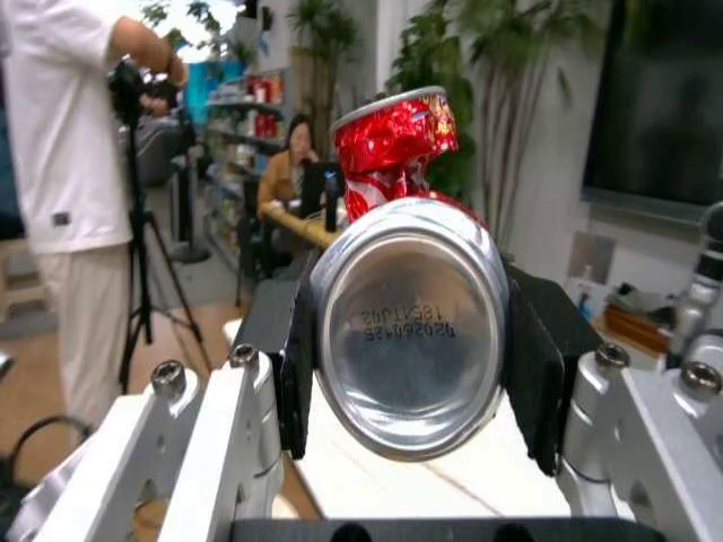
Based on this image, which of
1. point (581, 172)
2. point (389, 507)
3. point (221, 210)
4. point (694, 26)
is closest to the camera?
point (389, 507)

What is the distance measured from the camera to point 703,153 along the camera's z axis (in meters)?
1.799

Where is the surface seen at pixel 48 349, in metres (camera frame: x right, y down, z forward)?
(-1.943, 0.362, 2.239)

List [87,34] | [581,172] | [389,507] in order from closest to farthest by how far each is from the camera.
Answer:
[389,507] < [87,34] < [581,172]

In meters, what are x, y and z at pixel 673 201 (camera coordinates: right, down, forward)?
(1.658, -0.279, 1.903)

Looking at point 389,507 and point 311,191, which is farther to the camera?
point 311,191

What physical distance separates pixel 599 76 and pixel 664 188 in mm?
642

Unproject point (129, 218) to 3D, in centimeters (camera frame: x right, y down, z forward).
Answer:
(-76.6, -13.4, 120.2)

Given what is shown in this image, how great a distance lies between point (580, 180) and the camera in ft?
7.958

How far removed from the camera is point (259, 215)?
2.403 meters

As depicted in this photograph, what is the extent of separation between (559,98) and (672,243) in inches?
38.55

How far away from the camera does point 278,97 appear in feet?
9.723

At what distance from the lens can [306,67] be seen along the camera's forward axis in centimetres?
378.0

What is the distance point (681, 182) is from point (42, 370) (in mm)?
3594

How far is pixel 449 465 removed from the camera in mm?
597

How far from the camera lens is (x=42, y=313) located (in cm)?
259.6

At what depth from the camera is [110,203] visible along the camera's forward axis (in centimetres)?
110.7

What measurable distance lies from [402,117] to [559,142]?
2836 mm

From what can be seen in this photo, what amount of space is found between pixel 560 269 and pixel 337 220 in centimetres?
170.7

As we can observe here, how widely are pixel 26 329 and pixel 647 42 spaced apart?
4.005 meters

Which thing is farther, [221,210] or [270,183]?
[221,210]

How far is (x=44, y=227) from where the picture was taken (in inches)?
41.48

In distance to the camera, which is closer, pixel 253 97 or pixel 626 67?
pixel 626 67
